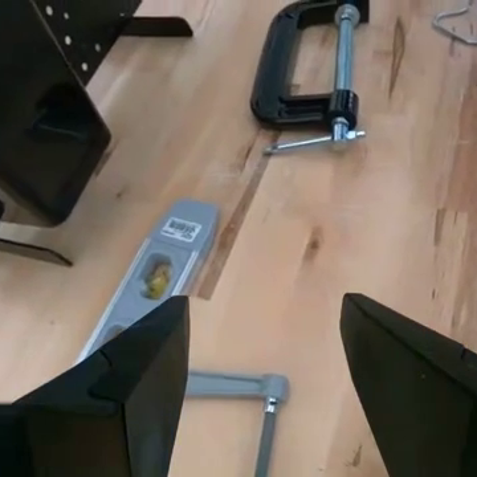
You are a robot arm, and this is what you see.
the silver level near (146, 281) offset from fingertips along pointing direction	5.8 inches
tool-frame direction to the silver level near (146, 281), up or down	down
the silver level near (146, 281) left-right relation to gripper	left
